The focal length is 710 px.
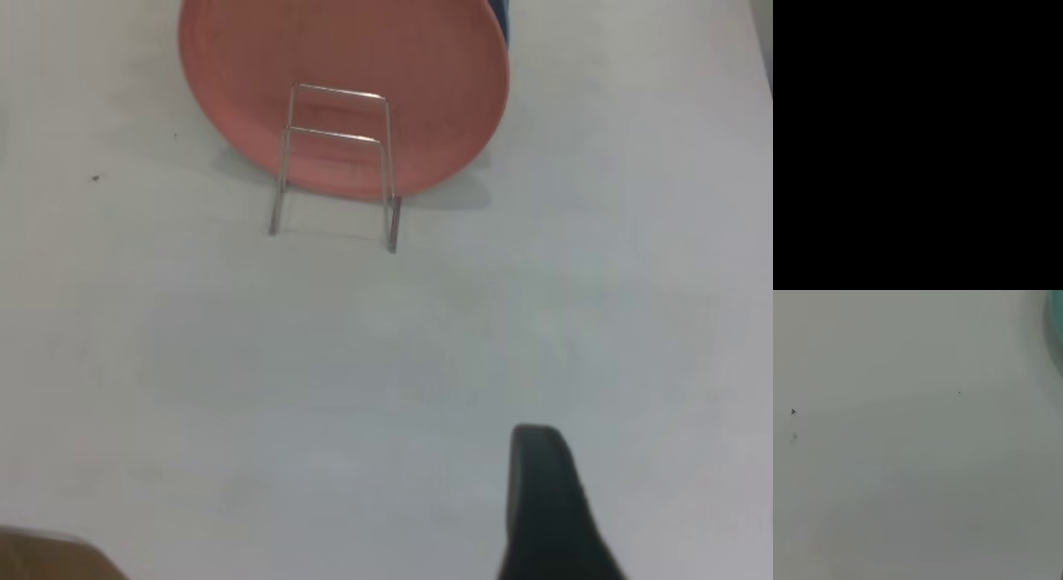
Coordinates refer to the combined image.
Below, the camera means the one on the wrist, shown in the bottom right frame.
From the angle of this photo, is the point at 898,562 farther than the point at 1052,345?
No

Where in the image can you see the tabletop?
(818,518)

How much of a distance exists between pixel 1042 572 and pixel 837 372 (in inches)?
8.08

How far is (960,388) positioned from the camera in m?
0.499

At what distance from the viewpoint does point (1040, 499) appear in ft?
1.487

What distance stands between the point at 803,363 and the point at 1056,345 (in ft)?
0.602

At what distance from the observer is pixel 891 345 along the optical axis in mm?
522

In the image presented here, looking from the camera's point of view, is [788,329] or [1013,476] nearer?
[1013,476]

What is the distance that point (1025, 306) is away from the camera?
0.526 m

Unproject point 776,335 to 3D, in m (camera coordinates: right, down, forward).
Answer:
(-0.104, -0.073, 0.535)

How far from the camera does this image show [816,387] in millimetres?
511

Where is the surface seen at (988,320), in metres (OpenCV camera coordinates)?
(0.052, -0.085, 0.524)

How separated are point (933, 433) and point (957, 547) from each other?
84mm

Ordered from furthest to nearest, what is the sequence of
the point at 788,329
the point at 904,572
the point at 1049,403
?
the point at 788,329 → the point at 1049,403 → the point at 904,572

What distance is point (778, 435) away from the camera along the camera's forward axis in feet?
1.623

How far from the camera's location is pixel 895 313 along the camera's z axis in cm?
53.5

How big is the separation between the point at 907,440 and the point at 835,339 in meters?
0.102

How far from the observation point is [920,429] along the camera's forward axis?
1.597 ft
